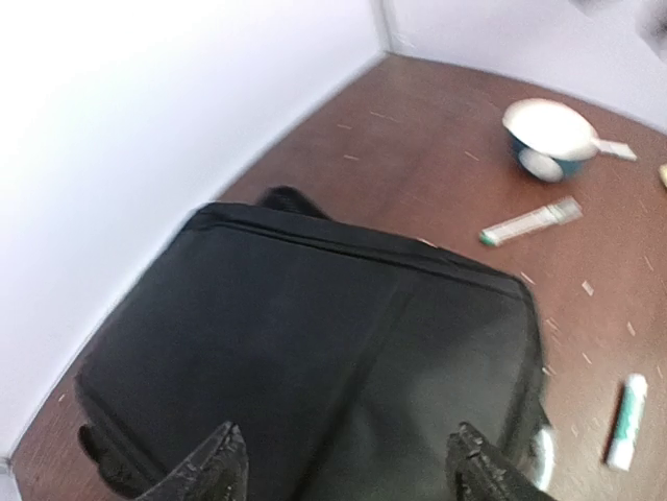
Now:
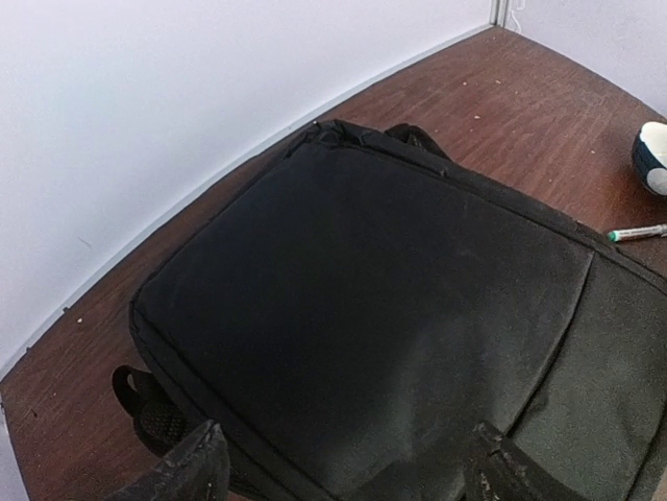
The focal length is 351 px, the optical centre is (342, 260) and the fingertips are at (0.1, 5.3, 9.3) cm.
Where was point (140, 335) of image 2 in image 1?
[83, 401]
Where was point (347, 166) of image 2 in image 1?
[210, 243]
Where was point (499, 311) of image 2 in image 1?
[298, 349]
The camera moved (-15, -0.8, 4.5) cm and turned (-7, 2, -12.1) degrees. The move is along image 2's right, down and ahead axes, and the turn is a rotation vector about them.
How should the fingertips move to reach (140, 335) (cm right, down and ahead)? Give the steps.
In image 1: (83, 401)
Lens distortion: too large to triangulate
Depth by eye: about 24.5 cm
Right of the camera: about -16.1 cm
Down from the camera: about 6.0 cm
Offset = (right, down, depth) - fingertips = (-16.1, 6.0, 24.5) - (0.1, 5.3, 9.3) = (-16.2, 0.7, 15.2) cm
Between the fingers? no
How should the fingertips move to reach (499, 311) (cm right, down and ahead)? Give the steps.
In image 1: (298, 349)
Lens distortion: noticeable, but triangulation still works here
Corrected for the turn = (298, 349) rotated by (7, -2, 12.1) degrees = (274, 293)
Parallax in x = 274 - 499 = -225 px
Pixels from centre = 274 - 342 = -68 px
Depth = (focal length * move right - pixels from centre * move ahead) / parallax = (351 * (-15) - (-68) * 4.5) / (-225) = (-5265 - (-306)) / (-225) = -4959 / (-225) = 22.0 cm
Right of the camera: about 10.7 cm
Down from the camera: about 3.4 cm
Offset = (right, down, depth) - fingertips = (10.7, 3.4, 22.0) - (0.1, 5.3, 9.3) = (10.6, -1.9, 12.7) cm
Between the fingers? no
